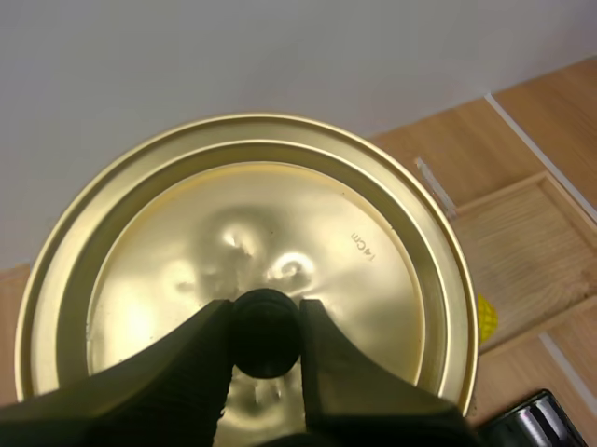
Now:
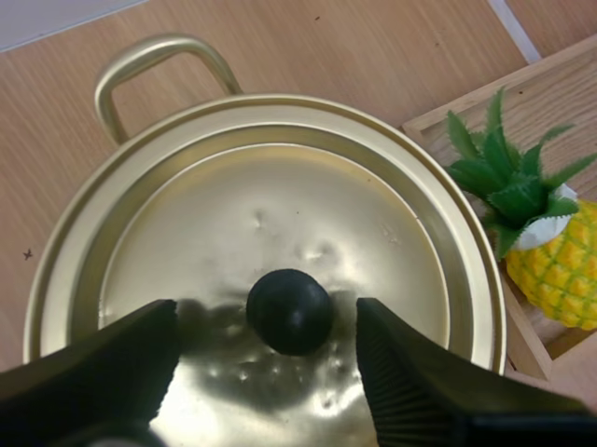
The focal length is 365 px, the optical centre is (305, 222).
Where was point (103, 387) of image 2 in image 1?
on the gripper
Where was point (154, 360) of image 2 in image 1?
on the gripper
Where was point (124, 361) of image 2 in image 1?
on the gripper
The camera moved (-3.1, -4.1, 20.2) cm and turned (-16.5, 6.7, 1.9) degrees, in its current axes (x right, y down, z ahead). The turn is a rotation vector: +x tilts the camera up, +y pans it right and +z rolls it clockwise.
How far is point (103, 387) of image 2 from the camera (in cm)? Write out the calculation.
Match in image 1: it moves with the camera, so can't triangulate
Depth ≈ 8.3 cm
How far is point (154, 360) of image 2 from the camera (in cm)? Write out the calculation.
Match in image 1: it moves with the camera, so can't triangulate
Depth ≈ 10.8 cm
